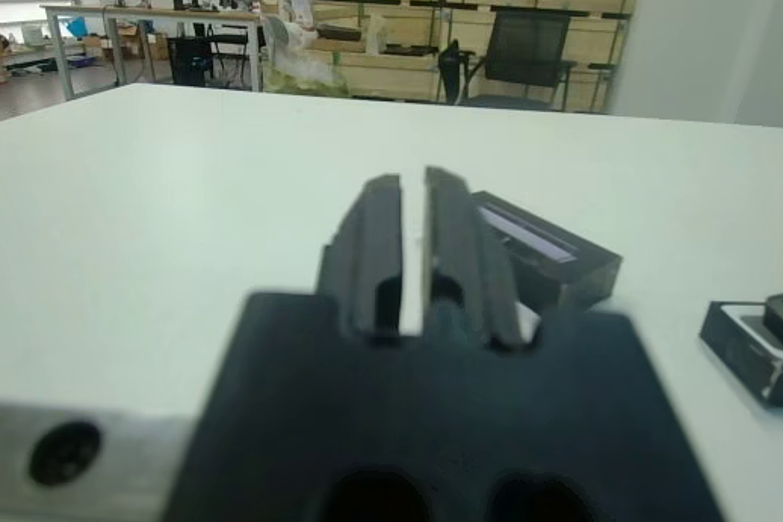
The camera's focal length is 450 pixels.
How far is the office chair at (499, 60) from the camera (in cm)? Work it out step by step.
Physical span ≈ 68.3 cm
Edge pixels: (439, 60), (561, 60)
Span in pixels = 561 − 439 = 122 px
Depth = focal length × physical span ÷ span in pixels = 450 × 68.3 ÷ 122 = 251.9 cm
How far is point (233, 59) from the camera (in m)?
3.59
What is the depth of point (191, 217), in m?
0.30
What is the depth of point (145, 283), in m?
0.23
